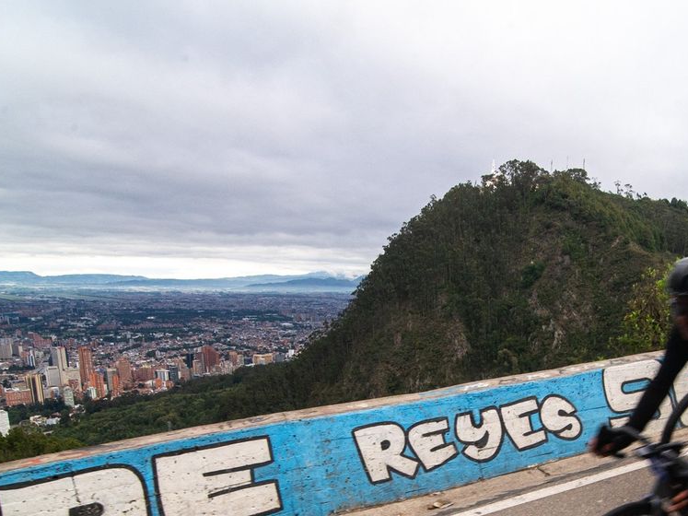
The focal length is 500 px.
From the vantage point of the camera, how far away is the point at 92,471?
9.83 feet

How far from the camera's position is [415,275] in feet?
243

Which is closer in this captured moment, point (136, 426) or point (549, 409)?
point (549, 409)

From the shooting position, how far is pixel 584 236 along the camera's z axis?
71047 millimetres

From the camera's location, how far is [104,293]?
79.7 m

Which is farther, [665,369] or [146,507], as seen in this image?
[146,507]

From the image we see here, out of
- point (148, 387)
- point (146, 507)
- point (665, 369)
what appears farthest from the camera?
point (148, 387)

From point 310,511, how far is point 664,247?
86652 mm

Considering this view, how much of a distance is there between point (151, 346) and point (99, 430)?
56.6 feet

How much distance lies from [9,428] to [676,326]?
28.6ft

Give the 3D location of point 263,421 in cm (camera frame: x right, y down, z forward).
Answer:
(-57, 117, 356)

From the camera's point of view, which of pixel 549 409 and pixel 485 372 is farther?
pixel 485 372

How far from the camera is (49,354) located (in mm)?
26386

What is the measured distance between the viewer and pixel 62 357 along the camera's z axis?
1021 inches

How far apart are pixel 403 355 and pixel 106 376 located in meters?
41.8

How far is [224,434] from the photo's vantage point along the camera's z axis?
3.33 meters

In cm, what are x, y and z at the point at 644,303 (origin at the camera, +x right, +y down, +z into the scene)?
(575, 88, 936)

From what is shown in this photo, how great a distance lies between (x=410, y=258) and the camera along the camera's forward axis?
255ft

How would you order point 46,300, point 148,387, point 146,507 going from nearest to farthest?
point 146,507 < point 148,387 < point 46,300

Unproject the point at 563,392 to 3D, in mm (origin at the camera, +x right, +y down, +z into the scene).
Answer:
(1919, 1173, 4288)

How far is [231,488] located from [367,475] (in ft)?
3.16

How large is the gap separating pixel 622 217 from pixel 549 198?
1070cm

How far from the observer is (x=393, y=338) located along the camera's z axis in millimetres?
68313
